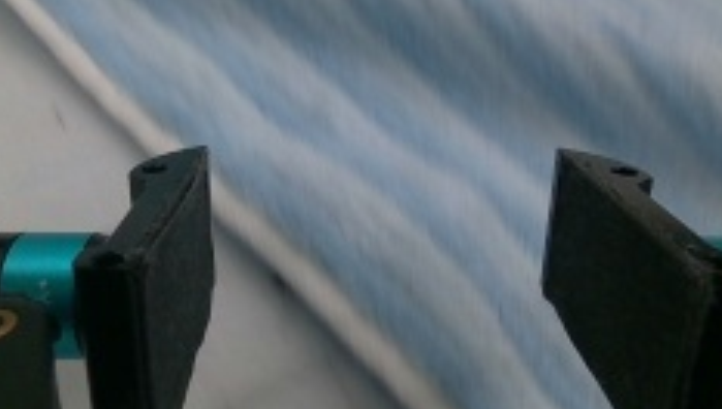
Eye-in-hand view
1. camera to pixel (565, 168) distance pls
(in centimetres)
About 10.1 centimetres from the camera.
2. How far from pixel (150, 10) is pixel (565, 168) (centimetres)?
Somewhere around 10.7 centimetres.
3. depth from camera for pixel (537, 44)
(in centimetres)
18.3 centimetres.
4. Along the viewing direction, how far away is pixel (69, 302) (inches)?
Roughly 2.8 inches from the viewpoint.
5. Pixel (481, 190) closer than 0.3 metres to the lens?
yes
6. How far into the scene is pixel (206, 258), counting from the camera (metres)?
Around 0.099 metres.
